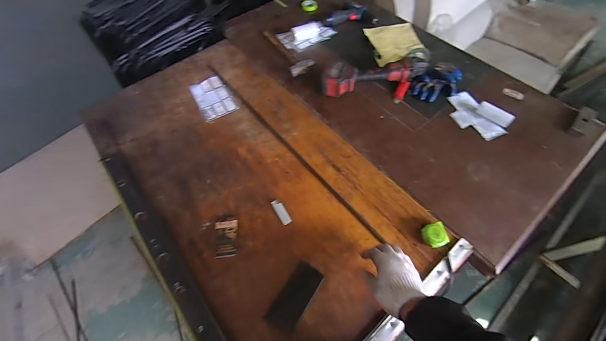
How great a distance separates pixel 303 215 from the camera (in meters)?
0.720

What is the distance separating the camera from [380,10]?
132.8 centimetres

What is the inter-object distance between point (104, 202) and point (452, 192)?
1893 millimetres

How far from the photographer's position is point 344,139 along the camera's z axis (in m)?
0.849

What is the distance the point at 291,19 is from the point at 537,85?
1.578 m

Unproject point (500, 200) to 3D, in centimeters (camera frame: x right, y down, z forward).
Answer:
(55.5, 8.6, 73.1)

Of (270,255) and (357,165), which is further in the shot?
(357,165)

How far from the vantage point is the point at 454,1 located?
4.444 feet

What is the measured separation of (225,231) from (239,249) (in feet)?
0.199

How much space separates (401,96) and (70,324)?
1.826 meters

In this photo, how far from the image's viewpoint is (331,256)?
2.178 ft

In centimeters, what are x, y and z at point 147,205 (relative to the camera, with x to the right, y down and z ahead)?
(-44.0, 9.9, 73.5)

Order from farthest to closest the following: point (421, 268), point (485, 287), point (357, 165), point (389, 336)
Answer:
point (485, 287) > point (357, 165) > point (421, 268) > point (389, 336)

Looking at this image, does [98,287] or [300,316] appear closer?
[300,316]

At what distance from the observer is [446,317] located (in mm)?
434

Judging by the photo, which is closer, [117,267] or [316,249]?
[316,249]

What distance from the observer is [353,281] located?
0.635m

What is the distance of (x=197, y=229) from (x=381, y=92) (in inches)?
30.00

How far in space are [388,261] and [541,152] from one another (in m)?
0.663

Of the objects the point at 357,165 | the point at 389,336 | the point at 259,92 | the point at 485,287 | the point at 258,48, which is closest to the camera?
the point at 389,336

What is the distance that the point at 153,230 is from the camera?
0.695 metres

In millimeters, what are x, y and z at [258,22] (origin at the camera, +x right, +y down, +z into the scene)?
(-206, -681, 1196)

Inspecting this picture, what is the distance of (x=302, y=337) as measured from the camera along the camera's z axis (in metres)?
0.567
